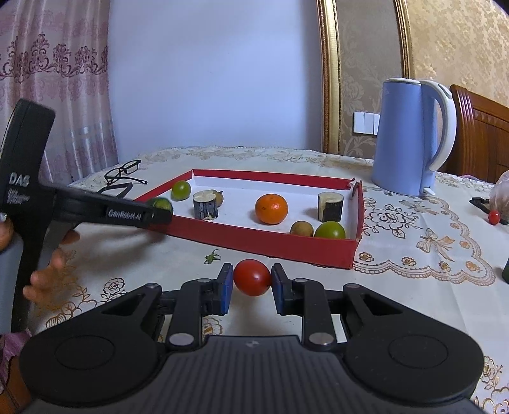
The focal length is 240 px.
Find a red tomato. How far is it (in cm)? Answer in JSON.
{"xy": [252, 277], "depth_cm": 13.2}
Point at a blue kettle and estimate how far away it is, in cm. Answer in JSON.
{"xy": [410, 139], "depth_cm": 36.1}
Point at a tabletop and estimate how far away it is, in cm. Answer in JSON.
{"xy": [414, 229], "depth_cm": 28.1}
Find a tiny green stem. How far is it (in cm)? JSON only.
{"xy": [212, 255], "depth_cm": 25.9}
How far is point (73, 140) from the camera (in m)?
1.020
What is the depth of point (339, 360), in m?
0.049
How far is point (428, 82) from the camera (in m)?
0.293
